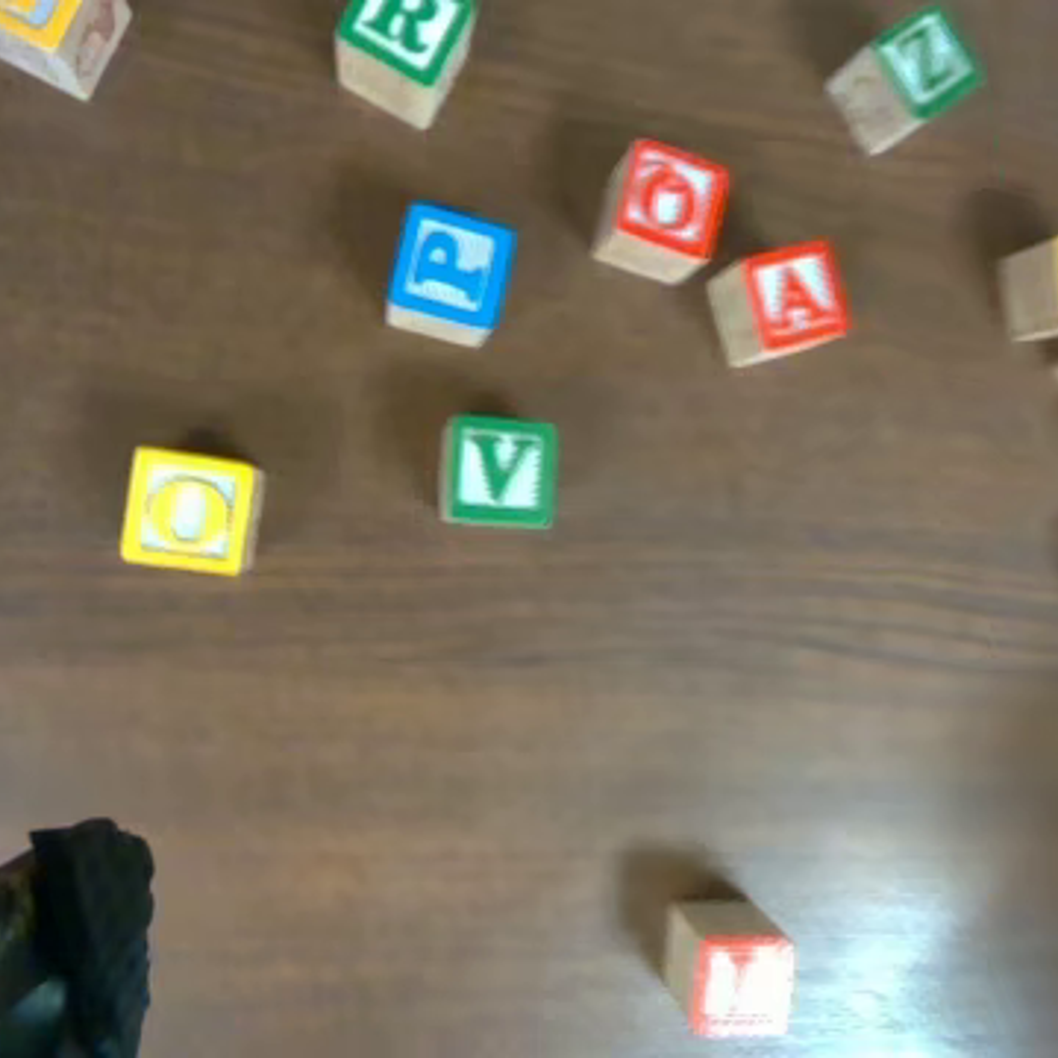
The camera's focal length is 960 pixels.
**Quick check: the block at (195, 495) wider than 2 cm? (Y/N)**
Y

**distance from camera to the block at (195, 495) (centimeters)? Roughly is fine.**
About 26 cm.

